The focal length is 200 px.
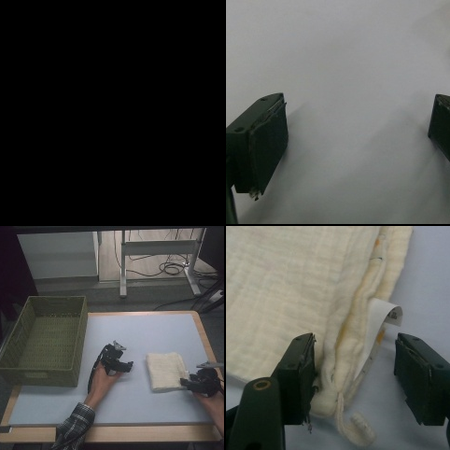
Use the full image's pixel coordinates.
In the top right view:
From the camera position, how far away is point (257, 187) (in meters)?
0.07

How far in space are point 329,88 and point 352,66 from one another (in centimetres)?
2.0

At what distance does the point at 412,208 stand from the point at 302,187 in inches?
2.01

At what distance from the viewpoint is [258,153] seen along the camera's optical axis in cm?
7.0

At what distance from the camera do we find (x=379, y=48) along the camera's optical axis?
0.13 metres

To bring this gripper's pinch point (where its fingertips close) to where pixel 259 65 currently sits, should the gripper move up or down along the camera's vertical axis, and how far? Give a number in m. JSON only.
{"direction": "up", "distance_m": 0.031}

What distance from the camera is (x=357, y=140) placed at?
106 millimetres

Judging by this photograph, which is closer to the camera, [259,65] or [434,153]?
[434,153]

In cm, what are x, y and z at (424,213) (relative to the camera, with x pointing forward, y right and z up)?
(8.9, 3.9, -4.6)

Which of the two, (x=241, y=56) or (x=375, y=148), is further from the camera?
(x=241, y=56)

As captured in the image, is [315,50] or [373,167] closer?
[373,167]

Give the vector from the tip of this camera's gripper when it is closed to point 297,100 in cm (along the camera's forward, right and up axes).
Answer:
(0.5, -3.7, 0.9)

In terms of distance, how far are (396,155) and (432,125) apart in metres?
0.02

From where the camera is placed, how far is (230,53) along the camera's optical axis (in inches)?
5.18

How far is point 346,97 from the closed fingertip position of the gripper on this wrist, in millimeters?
14

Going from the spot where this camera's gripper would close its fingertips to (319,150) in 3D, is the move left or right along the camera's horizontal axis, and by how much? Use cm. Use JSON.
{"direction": "left", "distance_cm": 2.3}

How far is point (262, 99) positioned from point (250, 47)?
2.39 inches

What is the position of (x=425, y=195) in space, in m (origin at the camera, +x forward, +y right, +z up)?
(0.093, 0.041, -0.039)

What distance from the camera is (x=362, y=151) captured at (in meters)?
0.10

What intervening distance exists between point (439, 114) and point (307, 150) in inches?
2.56

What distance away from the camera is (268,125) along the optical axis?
0.08 m

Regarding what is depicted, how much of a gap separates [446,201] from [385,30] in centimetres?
10.9

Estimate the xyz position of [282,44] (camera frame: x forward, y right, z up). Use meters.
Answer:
(0.134, -0.036, 0.044)

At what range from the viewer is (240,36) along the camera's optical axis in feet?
0.45

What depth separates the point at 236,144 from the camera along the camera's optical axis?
0.07m
